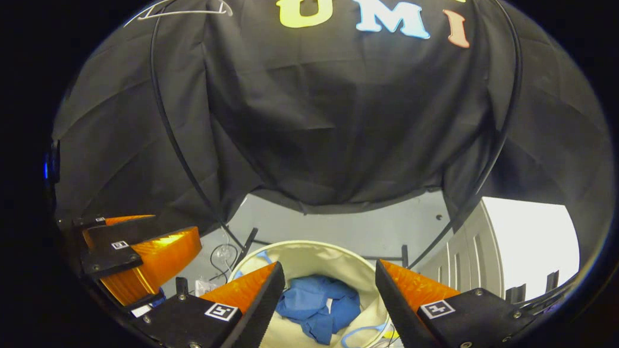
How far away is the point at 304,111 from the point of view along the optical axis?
74.6 centimetres

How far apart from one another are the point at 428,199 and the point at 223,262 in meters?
1.413

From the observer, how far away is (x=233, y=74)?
0.688 m

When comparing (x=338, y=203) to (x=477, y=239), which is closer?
(x=477, y=239)

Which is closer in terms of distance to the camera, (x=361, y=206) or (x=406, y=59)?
(x=406, y=59)

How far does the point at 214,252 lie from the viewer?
40.48 inches

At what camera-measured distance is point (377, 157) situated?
2.960ft

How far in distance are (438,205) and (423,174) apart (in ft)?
1.012

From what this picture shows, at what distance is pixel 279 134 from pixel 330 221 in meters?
0.654

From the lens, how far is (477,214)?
1.206 ft

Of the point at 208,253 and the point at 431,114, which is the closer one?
the point at 431,114

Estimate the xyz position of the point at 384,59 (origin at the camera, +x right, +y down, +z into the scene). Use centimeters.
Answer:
(28.3, -52.7, 59.0)

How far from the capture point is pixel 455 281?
0.361 metres

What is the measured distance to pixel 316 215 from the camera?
45.13 inches

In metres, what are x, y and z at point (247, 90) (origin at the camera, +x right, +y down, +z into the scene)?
(-0.275, -0.405, 0.715)

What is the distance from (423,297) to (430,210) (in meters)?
1.208

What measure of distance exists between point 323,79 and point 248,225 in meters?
1.032

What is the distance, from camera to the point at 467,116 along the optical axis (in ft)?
2.325

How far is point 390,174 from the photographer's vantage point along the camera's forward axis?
97.5cm

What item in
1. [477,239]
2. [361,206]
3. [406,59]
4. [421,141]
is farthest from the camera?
[361,206]

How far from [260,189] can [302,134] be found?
0.474 m

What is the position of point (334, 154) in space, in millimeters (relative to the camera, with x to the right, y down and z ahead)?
(116, -106, 881)

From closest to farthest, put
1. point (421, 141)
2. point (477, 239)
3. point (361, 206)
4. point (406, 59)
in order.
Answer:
point (477, 239) → point (406, 59) → point (421, 141) → point (361, 206)
